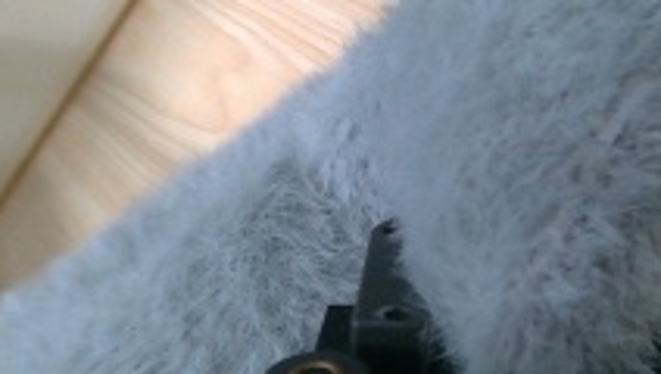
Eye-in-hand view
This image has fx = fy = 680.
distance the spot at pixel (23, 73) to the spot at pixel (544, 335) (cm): 25.2
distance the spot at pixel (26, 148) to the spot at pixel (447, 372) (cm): 25.4
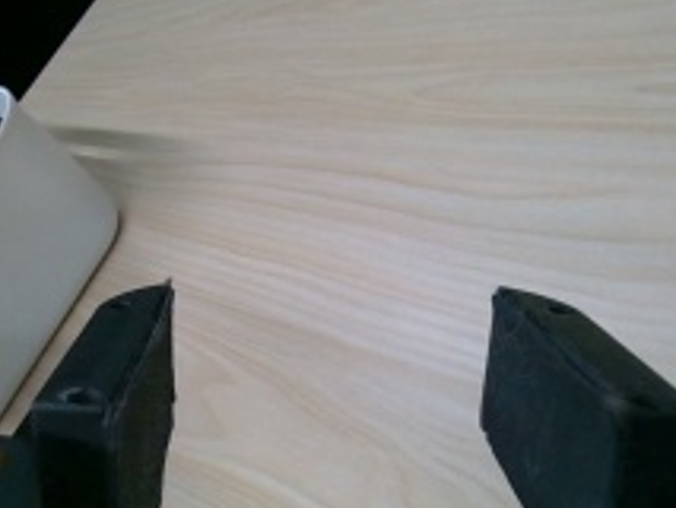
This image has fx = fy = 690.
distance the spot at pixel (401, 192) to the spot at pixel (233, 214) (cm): 9.4
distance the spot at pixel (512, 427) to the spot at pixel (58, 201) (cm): 30.7
